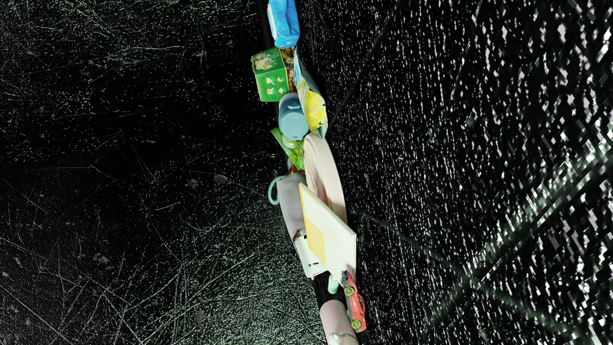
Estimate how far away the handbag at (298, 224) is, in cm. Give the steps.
Edge pixels: (288, 174), (312, 278)
True size across the view: about 24.1 cm
Apparent size = sqrt((312 - 288)^2 + (278 - 174)^2) = 107 px
Focal length: about 440 px
Depth = focal length * true size / apparent size = 440 * 24.1 / 107 = 99.1 cm
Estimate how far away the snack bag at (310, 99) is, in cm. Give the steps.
Edge pixels: (296, 48), (323, 138)
True size across the view: about 16.9 cm
Apparent size = sqrt((323 - 296)^2 + (138 - 48)^2) = 94 px
Depth = focal length * true size / apparent size = 440 * 16.9 / 94 = 79.1 cm
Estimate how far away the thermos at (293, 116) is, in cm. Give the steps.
Edge pixels: (285, 94), (300, 140)
True size across the view: about 10.1 cm
Apparent size = sqrt((300 - 285)^2 + (140 - 94)^2) = 48 px
Depth = focal length * true size / apparent size = 440 * 10.1 / 48 = 92.6 cm
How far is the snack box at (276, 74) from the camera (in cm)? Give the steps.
Edge pixels: (273, 46), (273, 102)
True size across the view: about 13.1 cm
Apparent size = 102 - 46 = 56 px
Depth = focal length * true size / apparent size = 440 * 13.1 / 56 = 102.9 cm
